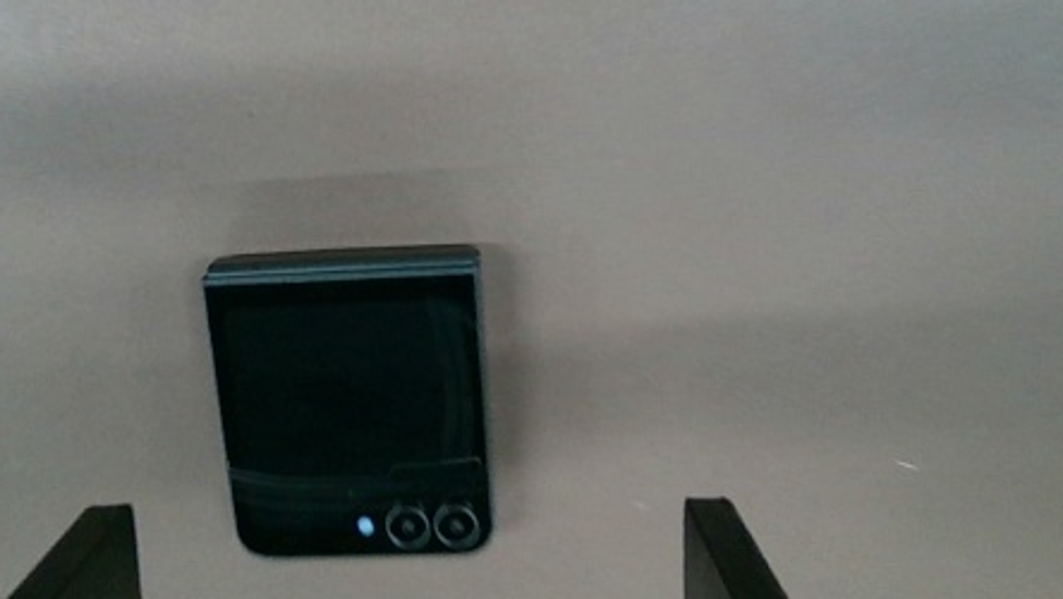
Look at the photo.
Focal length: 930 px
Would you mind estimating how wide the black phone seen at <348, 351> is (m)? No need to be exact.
It measures about 0.07 m.
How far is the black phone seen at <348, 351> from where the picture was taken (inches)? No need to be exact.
The black phone seen at <348, 351> sits about 9 in away.
